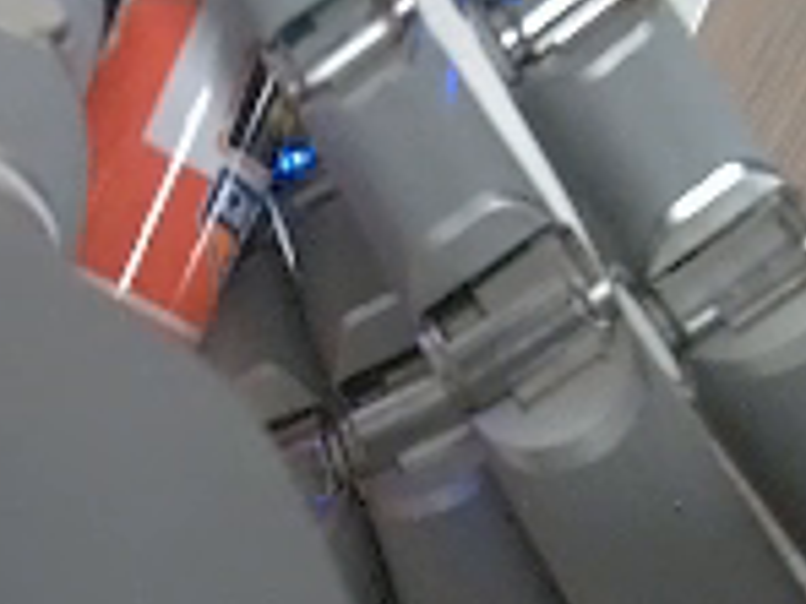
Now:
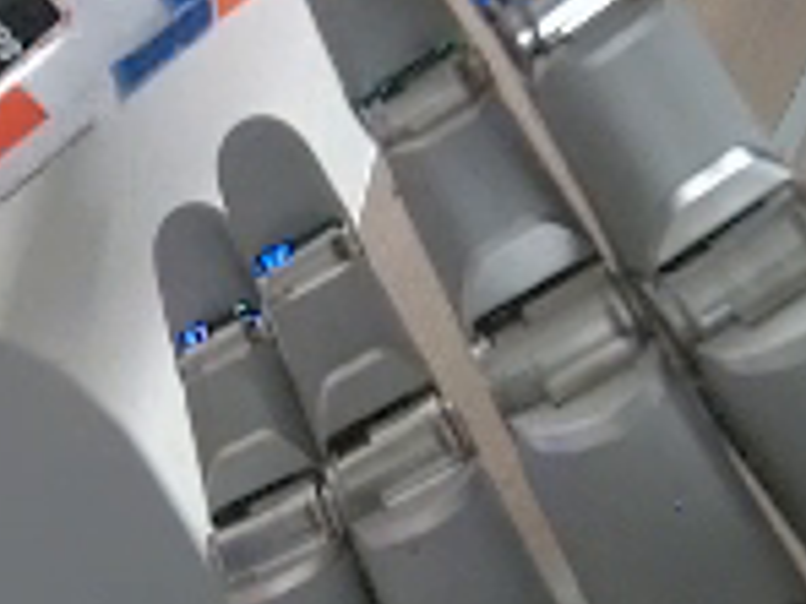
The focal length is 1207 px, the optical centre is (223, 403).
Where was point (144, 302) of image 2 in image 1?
hidden
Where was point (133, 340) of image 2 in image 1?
hidden
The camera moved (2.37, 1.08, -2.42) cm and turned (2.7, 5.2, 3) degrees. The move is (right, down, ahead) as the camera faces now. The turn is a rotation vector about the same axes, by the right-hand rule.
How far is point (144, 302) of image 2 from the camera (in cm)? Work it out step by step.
Same point in image 1: hidden, so can't triangulate
Depth ≈ 22.9 cm
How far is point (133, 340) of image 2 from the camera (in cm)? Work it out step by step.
Same point in image 1: hidden, so can't triangulate
Depth ≈ 23.1 cm
